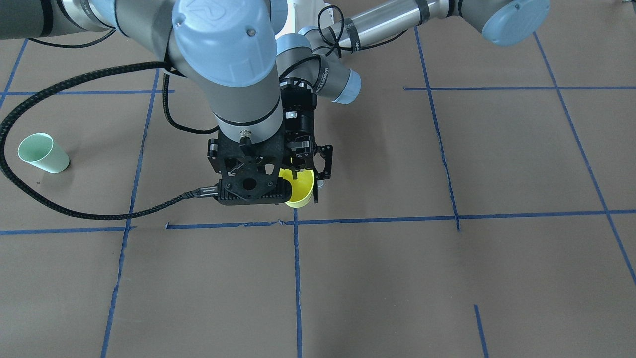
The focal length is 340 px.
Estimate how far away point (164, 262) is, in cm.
78.5
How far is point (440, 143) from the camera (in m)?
0.95
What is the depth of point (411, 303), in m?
0.77
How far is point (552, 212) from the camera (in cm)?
87.8
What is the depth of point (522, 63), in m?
1.08
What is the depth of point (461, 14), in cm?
78.3
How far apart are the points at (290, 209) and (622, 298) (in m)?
0.80
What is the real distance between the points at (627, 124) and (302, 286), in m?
1.06
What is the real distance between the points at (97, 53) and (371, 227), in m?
0.94
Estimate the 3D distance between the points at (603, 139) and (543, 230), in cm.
37.0
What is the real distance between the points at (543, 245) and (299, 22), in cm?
85.9
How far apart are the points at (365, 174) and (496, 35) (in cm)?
41.6
